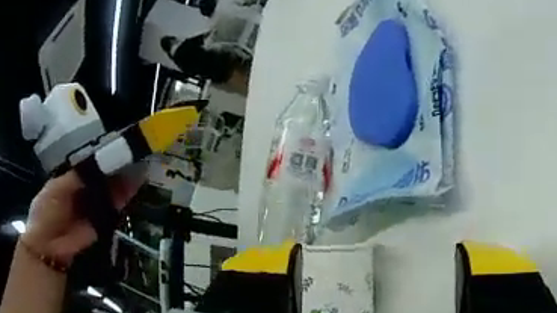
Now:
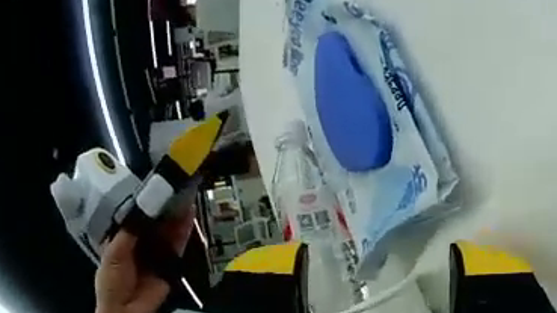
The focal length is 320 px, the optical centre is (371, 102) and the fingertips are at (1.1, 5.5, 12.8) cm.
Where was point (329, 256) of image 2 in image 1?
[300, 197]
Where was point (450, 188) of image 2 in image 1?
[445, 189]
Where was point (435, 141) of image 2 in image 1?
[448, 150]
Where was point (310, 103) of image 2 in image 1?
[347, 67]
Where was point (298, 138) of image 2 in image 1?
[320, 88]
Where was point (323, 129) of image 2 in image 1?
[349, 93]
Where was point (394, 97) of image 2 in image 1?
[432, 104]
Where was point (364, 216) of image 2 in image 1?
[351, 179]
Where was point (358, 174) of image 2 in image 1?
[364, 144]
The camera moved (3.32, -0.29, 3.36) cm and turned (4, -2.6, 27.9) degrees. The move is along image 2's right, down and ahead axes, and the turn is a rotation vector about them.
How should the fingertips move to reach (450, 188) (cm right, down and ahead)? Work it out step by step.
Same point in image 1: (445, 189)
Lens distortion: small
Without the rotation = (445, 189) rotated by (-4, 2.6, -27.9) degrees = (500, 164)
Shift in x = 500 - 450 = 50 px
Pixels from centre = 500 - 371 = 129 px
Depth = (focal length · move right - pixels from centre · move ahead) / shift = (320 · 3.32 - 129 · 3.36) / 50 = (1062.4 - 433.44) / 50 = 628.96 / 50 = 12.6 cm
Right of the camera ≈ 3.2 cm
Down from the camera ≈ 3.6 cm
From the fingertips = (right, down, depth) - fingertips = (3.2, 3.6, 12.6) - (1.1, 5.5, 12.8) = (2.1, -1.9, -0.2) cm
Is that point where the fingertips would close? no
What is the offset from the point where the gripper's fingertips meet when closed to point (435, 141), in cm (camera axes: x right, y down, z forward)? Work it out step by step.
Same point in image 1: (448, 150)
Lens distortion: small
Without the rotation = (448, 150) rotated by (-4, 2.6, -27.9) degrees = (483, 127)
Shift in x = 483 - 435 = 48 px
Pixels from centre = 483 - 371 = 112 px
Depth = (focal length · move right - pixels from centre · move ahead) / shift = (320 · 3.32 - 112 · 3.36) / 48 = (1062.4 - 376.32) / 48 = 686.08 / 48 = 14.3 cm
Right of the camera = (x - centre x) · depth / focal length = (435 - 371) · 14.3 / 320 = 2.9 cm
Down from the camera = (y - centre y) · depth / focal length = (141 - 102) · 14.3 / 320 = 1.7 cm
From the fingertips = (right, down, depth) - fingertips = (2.9, 1.7, 14.3) - (1.1, 5.5, 12.8) = (1.8, -3.8, 1.5) cm
Is that point where the fingertips would close? no
